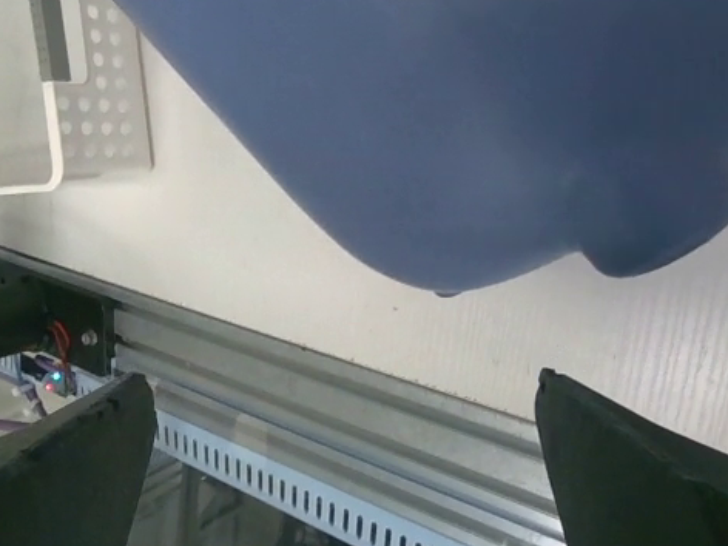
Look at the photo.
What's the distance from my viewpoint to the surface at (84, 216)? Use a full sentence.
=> The surface at (84, 216) sits 538 millimeters from the camera.
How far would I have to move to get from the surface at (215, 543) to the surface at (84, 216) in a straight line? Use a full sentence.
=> From the surface at (215, 543) to the surface at (84, 216) it is 291 millimeters.
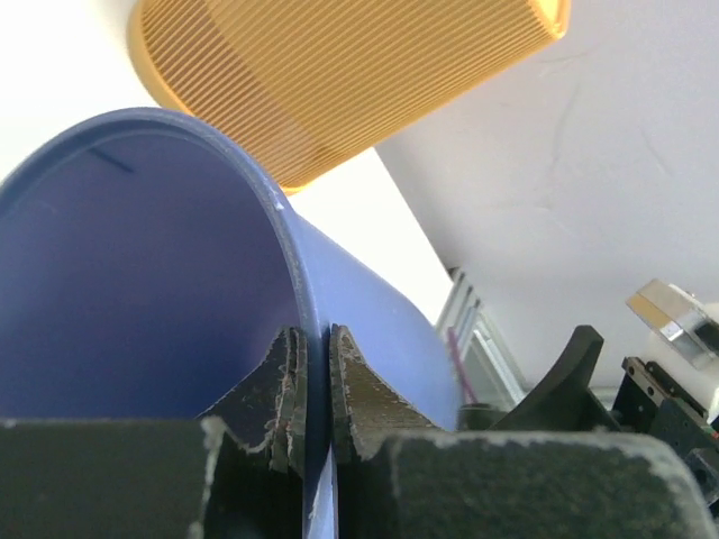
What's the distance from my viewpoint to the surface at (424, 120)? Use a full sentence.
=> The surface at (424, 120) sits 702 millimeters from the camera.
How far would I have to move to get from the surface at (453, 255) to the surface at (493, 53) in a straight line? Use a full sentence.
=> From the surface at (453, 255) to the surface at (493, 53) it is 488 millimeters.
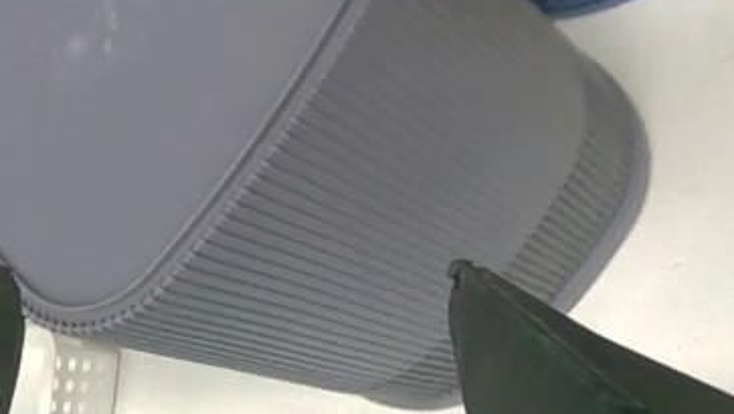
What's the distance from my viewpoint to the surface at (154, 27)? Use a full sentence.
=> The surface at (154, 27) sits 276 millimeters from the camera.
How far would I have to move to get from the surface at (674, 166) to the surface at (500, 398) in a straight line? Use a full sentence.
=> From the surface at (674, 166) to the surface at (500, 398) it is 409 millimeters.
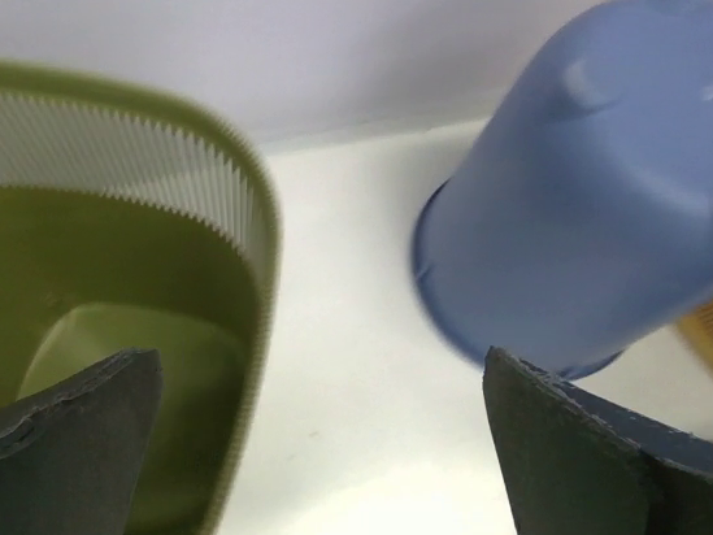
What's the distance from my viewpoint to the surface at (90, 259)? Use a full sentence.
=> The surface at (90, 259) sits 417 millimeters from the camera.
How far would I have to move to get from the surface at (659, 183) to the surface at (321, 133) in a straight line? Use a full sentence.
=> From the surface at (659, 183) to the surface at (321, 133) it is 381 millimeters.
